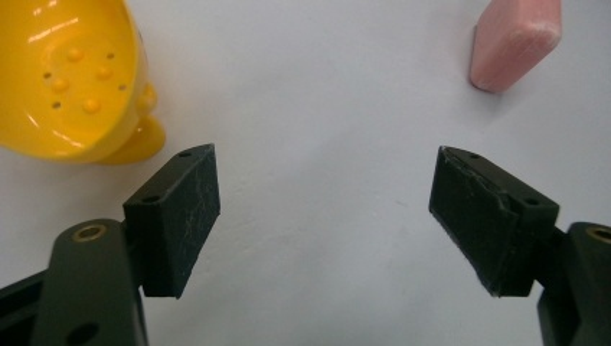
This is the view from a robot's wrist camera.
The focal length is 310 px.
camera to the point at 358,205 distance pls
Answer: about 7 in
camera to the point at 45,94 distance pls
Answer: about 6 in
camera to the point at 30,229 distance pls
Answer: about 6 in
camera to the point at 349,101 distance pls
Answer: about 8 in
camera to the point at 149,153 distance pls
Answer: about 7 in
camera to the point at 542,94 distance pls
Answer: about 9 in
